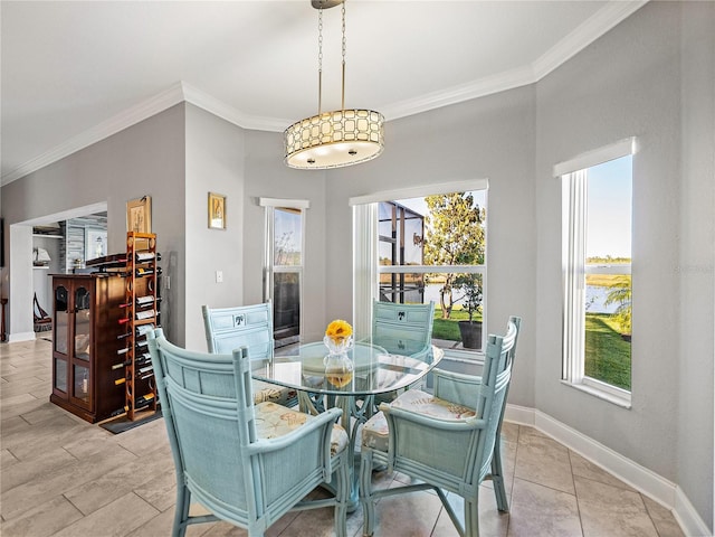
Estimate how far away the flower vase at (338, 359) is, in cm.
202.3
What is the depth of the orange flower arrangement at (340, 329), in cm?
204.5
